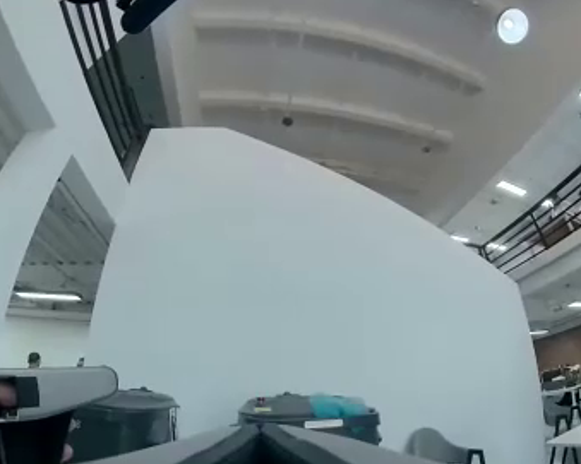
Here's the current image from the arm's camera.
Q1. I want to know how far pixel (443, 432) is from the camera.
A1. 138cm

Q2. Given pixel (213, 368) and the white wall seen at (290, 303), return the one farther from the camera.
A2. the white wall seen at (290, 303)

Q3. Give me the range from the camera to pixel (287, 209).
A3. 221cm

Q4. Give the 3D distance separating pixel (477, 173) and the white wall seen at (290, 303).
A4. 560cm

